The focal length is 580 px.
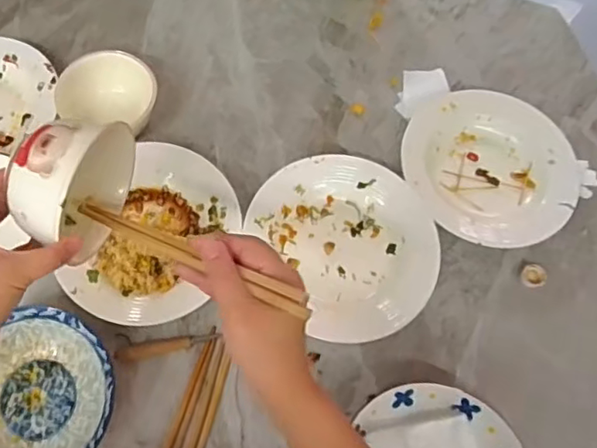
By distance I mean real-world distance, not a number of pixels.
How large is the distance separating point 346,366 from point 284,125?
0.315m

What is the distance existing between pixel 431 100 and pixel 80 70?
1.503 feet

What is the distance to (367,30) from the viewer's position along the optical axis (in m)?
0.847

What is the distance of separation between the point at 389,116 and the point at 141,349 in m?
0.440

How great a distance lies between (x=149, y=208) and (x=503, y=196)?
441mm

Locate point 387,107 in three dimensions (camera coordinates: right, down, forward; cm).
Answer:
(11.7, -16.0, 80.3)

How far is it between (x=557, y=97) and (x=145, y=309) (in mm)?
617

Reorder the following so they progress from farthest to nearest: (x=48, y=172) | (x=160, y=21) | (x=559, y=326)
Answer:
(x=160, y=21), (x=559, y=326), (x=48, y=172)

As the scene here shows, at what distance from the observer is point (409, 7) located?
0.865m

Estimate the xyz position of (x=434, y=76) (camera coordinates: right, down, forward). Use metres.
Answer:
(0.179, -0.203, 0.809)

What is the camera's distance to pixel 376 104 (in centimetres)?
80.4

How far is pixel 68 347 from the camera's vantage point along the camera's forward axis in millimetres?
629

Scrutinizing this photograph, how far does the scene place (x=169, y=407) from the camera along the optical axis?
0.637m

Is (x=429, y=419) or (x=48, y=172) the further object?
(x=429, y=419)

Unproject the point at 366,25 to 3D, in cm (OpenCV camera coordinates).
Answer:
(9.5, -29.0, 85.0)

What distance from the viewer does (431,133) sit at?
2.526 feet

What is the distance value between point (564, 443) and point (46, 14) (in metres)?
0.845

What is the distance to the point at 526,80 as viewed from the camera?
0.845 metres

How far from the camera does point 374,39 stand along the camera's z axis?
0.841 meters

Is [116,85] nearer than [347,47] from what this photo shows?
Yes

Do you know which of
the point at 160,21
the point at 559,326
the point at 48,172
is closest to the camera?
the point at 48,172

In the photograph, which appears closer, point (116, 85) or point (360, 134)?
point (116, 85)

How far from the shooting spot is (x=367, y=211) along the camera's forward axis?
732mm
